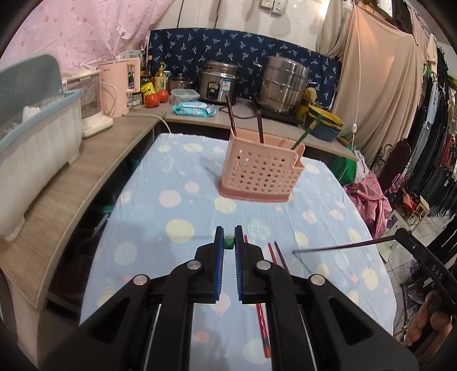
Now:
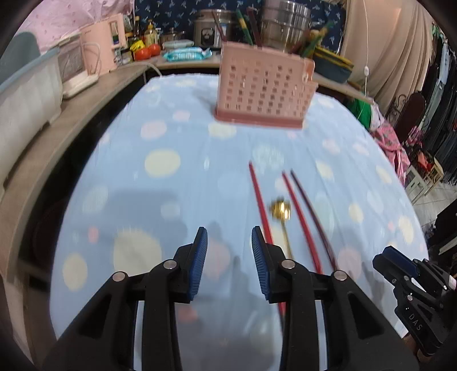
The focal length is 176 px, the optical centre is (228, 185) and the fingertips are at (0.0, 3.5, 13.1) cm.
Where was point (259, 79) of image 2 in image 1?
[258, 167]
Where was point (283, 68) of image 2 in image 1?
[278, 159]
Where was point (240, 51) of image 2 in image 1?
[246, 145]
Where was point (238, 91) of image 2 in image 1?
[240, 175]
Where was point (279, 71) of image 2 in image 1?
[274, 161]
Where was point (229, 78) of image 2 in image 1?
[234, 164]
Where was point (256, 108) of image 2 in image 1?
[253, 188]
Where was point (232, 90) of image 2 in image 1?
[236, 173]
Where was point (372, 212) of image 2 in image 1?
[338, 268]
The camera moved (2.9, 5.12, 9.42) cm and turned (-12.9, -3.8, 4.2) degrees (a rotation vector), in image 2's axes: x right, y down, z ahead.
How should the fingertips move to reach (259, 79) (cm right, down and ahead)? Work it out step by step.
In image 1: (258, 167)
Lens distortion: too large to triangulate
Depth ≈ 24.9 cm
Right of the camera ≈ 5.1 cm
Down from the camera ≈ -17.5 cm
Offset = (right, down, depth) - fingertips = (5.1, -17.5, 24.9) - (0.0, 3.5, 13.1) = (5.1, -21.0, 11.8) cm
Between the fingers? no
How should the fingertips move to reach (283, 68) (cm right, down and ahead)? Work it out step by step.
In image 1: (278, 159)
Lens distortion: too large to triangulate
Depth ≈ 23.3 cm
Right of the camera ≈ 9.0 cm
Down from the camera ≈ -19.1 cm
Offset = (right, down, depth) - fingertips = (9.0, -19.1, 23.3) - (0.0, 3.5, 13.1) = (9.0, -22.6, 10.2) cm
Between the fingers? no
